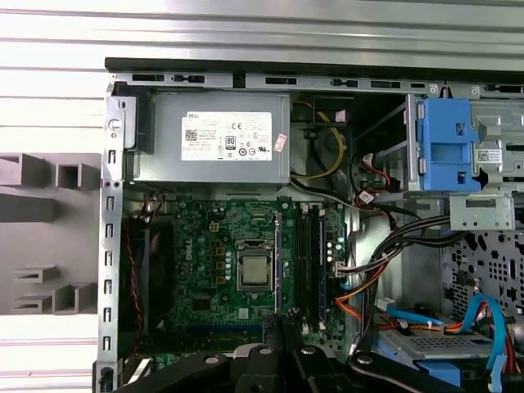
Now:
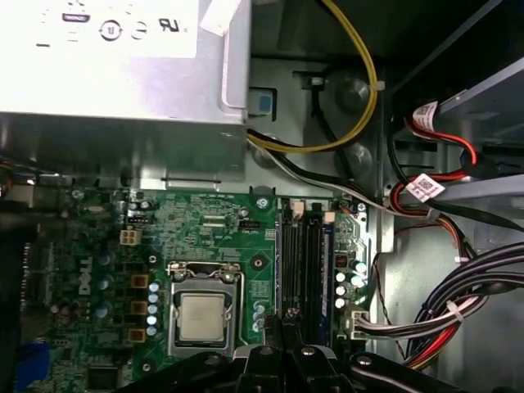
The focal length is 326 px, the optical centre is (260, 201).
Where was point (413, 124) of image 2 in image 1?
[363, 164]
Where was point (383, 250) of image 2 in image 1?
[353, 229]
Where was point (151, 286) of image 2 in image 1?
[226, 253]
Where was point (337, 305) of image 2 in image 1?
[328, 260]
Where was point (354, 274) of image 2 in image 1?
[337, 243]
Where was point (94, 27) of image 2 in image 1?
[237, 151]
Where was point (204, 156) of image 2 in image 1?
[264, 187]
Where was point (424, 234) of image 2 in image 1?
[377, 220]
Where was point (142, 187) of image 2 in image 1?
[216, 199]
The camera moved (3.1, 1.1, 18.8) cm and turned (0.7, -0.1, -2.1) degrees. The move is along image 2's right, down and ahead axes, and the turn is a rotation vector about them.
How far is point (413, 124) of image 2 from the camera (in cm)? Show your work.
Match in image 1: (363, 164)
Lens distortion: small
With the camera's turn undone = (363, 164) rotated by (-0.7, 0.1, 2.1) degrees = (365, 172)
Disparity in x = 365 - 413 = -48 px
Pixels from centre = 365 - 260 = 105 px
Depth = (focal length * move right - pixels from centre * move ahead) / disparity = (326 * 3.1 - 105 * 18.8) / (-48) = (1010.6 - 1974) / (-48) = -963.4 / (-48) = 20.1 cm
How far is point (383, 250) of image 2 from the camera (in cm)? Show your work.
Match in image 1: (353, 229)
Lens distortion: small
With the camera's turn undone = (353, 229) rotated by (-0.7, 0.1, 2.1) degrees = (353, 236)
Disparity in x = 353 - 383 = -30 px
Pixels from centre = 353 - 260 = 93 px
Depth = (focal length * move right - pixels from centre * move ahead) / disparity = (326 * 3.1 - 93 * 18.8) / (-30) = (1010.6 - 1748.4) / (-30) = -737.8 / (-30) = 24.6 cm
